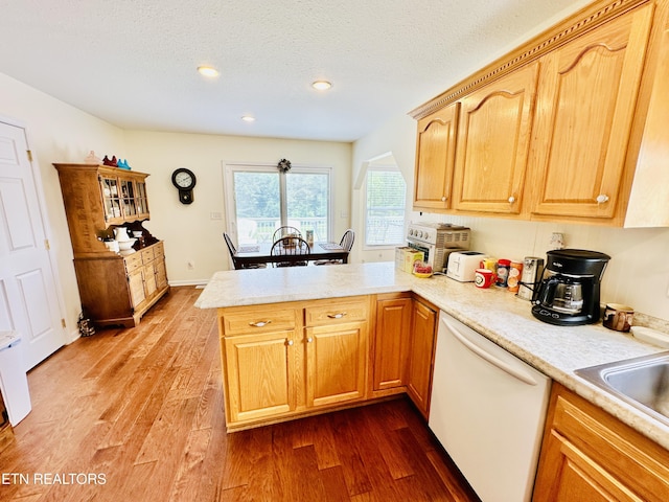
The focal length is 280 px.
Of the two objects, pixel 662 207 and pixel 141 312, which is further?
pixel 141 312

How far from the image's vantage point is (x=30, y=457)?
1535mm

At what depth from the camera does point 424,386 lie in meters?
1.72

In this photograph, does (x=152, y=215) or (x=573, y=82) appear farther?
(x=152, y=215)

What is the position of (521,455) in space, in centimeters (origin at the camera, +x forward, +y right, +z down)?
(106, 72, 79)

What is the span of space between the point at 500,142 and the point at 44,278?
376 cm

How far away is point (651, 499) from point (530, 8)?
206 cm

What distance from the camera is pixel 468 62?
2.03m

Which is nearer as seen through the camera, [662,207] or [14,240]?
[662,207]

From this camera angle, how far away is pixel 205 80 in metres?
2.32

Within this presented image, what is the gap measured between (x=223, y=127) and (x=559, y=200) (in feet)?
12.9

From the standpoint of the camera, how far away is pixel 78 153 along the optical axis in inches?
120

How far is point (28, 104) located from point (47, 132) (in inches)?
10.5

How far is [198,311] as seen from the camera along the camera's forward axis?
139 inches

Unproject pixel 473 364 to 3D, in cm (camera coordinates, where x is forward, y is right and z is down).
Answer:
(129, 65, 53)

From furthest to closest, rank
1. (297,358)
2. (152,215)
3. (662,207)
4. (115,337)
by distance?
(152,215), (115,337), (297,358), (662,207)

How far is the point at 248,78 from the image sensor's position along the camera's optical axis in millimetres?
2291

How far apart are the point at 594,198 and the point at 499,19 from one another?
1.19 metres

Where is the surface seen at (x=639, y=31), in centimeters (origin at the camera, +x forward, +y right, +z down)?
(93, 102, -73)

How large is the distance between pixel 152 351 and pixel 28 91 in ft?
8.30

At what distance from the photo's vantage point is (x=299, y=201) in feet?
16.1

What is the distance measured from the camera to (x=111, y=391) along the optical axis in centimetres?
207

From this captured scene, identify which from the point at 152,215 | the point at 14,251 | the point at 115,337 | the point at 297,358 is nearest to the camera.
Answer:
the point at 297,358
